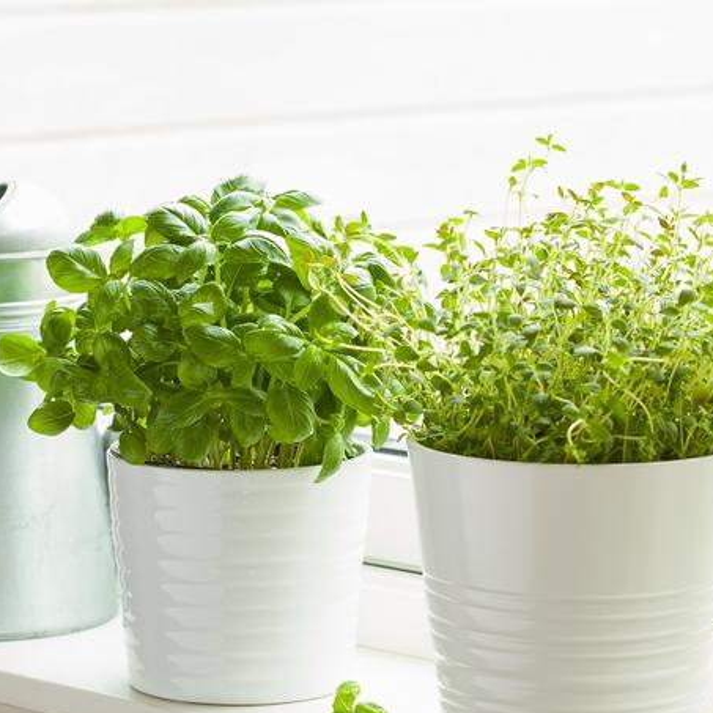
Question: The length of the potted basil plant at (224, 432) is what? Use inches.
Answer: Roughly 8.9in.

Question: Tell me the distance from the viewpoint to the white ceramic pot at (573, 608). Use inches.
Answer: Roughly 42.4in from the viewpoint.

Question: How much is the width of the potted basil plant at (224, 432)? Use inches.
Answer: My estimate is 6.3in.

